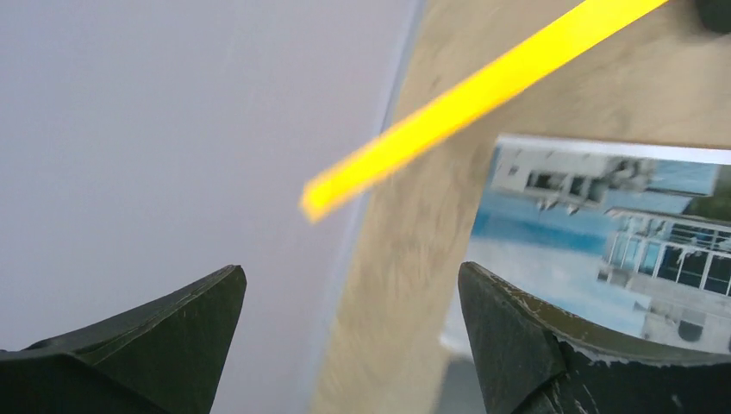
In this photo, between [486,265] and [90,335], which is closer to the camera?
[90,335]

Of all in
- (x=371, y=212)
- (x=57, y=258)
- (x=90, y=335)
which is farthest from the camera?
(x=371, y=212)

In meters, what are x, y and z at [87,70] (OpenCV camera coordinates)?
(-0.301, -0.149, 0.388)

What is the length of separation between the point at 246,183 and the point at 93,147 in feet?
0.588

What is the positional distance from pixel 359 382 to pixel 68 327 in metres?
0.403

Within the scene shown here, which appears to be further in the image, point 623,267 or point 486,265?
point 486,265

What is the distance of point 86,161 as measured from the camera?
0.397 m

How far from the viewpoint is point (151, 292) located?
45.7cm

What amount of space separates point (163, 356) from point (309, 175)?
1.688 feet

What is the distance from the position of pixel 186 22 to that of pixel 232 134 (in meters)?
0.142

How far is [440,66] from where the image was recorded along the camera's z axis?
0.621 meters

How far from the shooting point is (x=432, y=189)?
1.910 ft

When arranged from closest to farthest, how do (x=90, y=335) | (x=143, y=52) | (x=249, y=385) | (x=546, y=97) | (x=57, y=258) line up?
(x=90, y=335), (x=57, y=258), (x=143, y=52), (x=546, y=97), (x=249, y=385)

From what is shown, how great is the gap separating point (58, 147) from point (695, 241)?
646 mm

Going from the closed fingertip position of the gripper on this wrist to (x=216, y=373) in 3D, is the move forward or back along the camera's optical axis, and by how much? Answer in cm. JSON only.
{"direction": "back", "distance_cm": 2.9}

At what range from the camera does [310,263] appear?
61.4 centimetres

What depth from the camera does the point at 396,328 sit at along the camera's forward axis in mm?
576

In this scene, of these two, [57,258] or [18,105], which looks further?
[57,258]

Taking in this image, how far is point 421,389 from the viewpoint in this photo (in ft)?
1.717

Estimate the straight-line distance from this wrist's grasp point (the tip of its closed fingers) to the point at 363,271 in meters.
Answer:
0.504

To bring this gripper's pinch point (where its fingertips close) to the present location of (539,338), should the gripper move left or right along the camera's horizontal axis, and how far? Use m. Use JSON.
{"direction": "right", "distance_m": 0.045}

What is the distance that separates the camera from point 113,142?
41.2 centimetres

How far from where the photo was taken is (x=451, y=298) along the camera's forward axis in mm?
523

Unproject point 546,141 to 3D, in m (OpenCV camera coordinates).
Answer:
(0.225, -0.089, 0.471)

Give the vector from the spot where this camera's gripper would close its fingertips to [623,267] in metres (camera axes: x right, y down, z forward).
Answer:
(0.275, 0.035, 0.240)

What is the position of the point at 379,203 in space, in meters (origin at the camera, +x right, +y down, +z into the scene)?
(0.015, -0.012, 0.653)

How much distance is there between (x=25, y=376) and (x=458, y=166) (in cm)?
54.3
